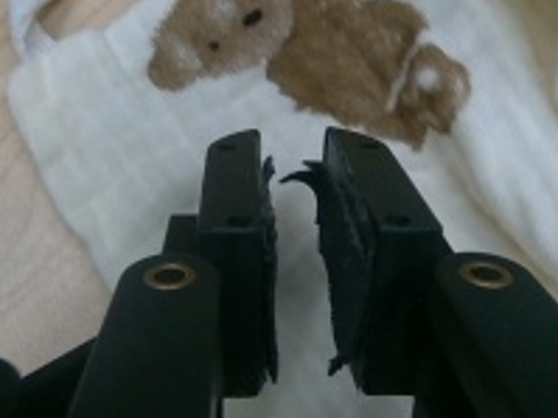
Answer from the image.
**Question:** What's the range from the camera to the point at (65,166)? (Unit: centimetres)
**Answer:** approximately 12.3 cm

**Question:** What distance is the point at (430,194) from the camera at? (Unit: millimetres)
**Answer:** approximately 125 mm

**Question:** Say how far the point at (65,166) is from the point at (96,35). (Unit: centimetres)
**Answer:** approximately 3.3 cm

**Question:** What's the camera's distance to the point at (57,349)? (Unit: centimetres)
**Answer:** approximately 11.1 cm

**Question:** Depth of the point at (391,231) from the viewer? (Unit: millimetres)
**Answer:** approximately 72 mm

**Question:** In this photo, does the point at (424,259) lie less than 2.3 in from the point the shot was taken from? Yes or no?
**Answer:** no

